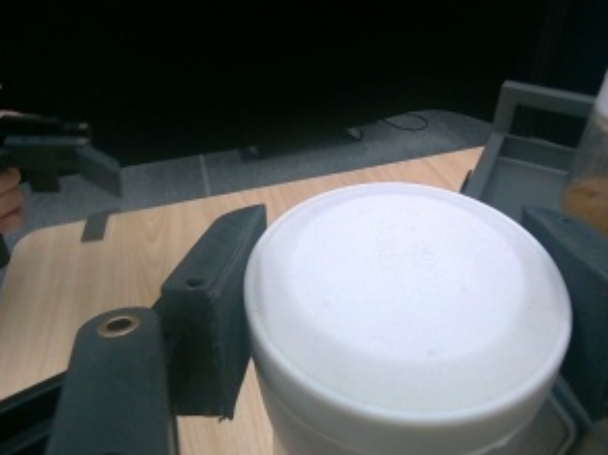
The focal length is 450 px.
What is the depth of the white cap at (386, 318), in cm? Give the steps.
Actual size ≈ 5.4 cm
Endpoints: (249, 318), (571, 318)
Size in pixels = 571 - 249 = 322 px
Distance = focal length * actual size / size in pixels = 450 * 5.4 / 322 = 7.5 cm
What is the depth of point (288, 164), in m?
1.679
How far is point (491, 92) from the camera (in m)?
1.775
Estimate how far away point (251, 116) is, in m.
1.523
